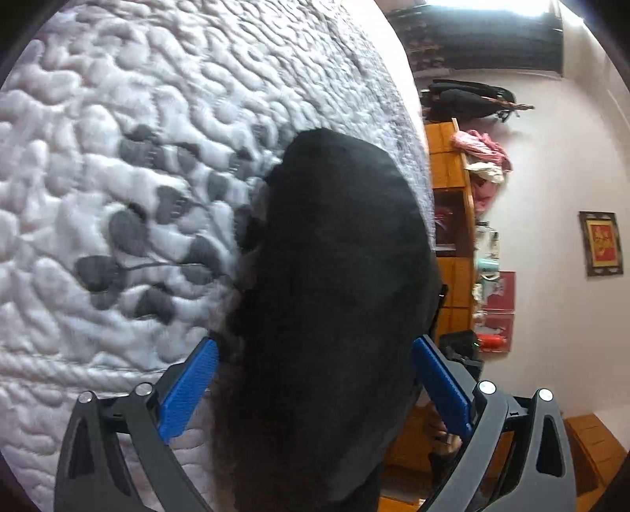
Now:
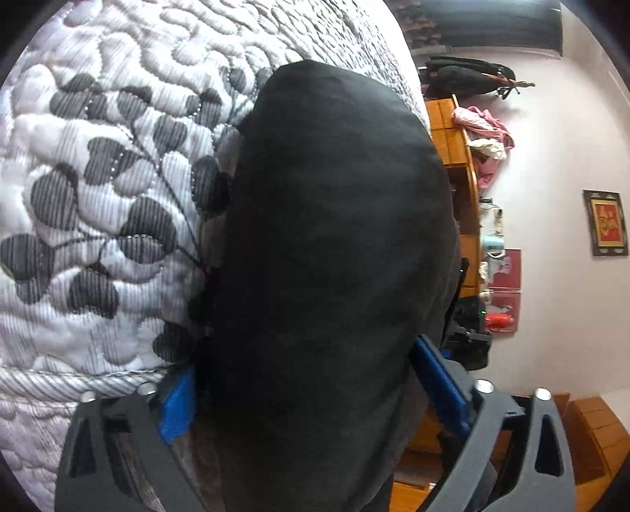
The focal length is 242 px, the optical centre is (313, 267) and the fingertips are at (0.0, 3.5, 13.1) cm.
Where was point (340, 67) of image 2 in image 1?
[346, 122]
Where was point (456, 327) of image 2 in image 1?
[453, 353]
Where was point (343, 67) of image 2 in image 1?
[349, 114]
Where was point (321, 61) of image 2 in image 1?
[330, 115]
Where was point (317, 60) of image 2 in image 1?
[327, 112]
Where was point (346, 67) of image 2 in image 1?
[351, 113]
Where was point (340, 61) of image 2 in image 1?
[346, 106]
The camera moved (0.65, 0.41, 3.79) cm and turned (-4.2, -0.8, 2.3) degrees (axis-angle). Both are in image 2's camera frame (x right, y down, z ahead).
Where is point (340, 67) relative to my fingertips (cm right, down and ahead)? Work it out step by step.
In image 1: (346, 122)
Lens distortion: too large to triangulate
Depth by eye: about 16.9 cm
Right of the camera: about 2.5 cm
Down from the camera: about -18.9 cm
From the fingertips = (right, down, depth) - fingertips = (2.5, -18.9, 16.9) - (0.0, 3.5, 13.1) = (2.5, -22.4, 3.8) cm
Between the fingers? no
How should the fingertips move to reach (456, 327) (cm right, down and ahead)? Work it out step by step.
In image 1: (453, 353)
Lens distortion: too large to triangulate
Depth by eye: about 26.4 cm
Right of the camera: about 18.3 cm
Down from the camera: about 7.6 cm
From the fingertips = (right, down, depth) - fingertips = (18.3, 7.6, 26.4) - (0.0, 3.5, 13.1) = (18.3, 4.1, 13.3) cm
Between the fingers? no
